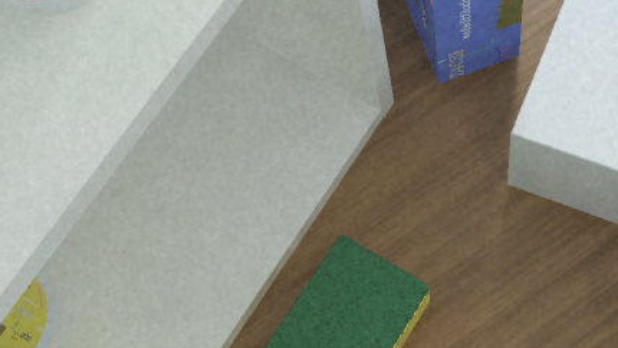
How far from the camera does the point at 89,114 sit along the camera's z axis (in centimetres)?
44.4

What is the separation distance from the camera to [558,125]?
61.8cm

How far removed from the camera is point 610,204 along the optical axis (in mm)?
655

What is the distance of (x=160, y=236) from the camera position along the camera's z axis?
0.703m

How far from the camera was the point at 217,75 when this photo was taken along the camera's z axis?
0.737 m
